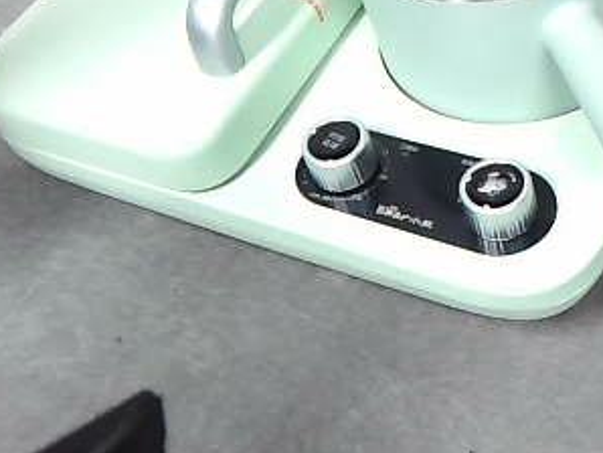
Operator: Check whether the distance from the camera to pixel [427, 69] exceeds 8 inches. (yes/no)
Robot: Yes
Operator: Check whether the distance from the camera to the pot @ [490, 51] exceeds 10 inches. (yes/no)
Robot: Yes
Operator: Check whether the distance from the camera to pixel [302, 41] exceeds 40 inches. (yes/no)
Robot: No
